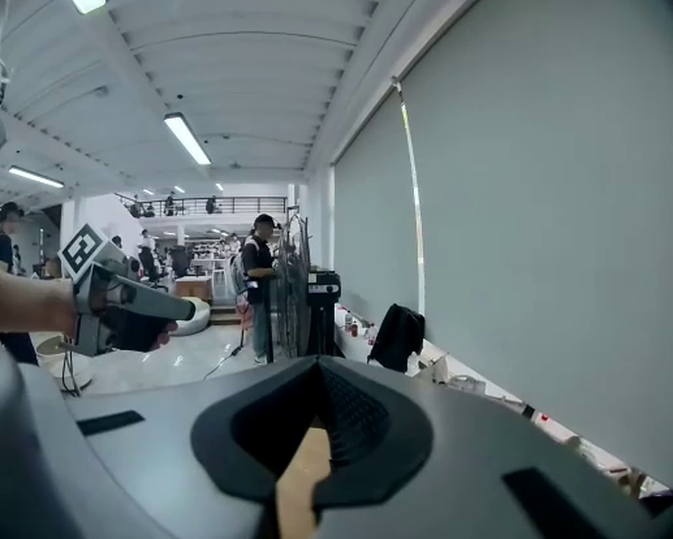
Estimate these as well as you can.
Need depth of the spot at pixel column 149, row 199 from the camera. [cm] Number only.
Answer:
323
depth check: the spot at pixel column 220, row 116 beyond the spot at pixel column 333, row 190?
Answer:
no
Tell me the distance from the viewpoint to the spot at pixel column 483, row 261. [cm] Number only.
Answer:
87
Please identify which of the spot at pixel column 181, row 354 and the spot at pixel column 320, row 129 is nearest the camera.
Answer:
spot at pixel column 181, row 354
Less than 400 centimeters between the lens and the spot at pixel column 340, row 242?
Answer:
yes
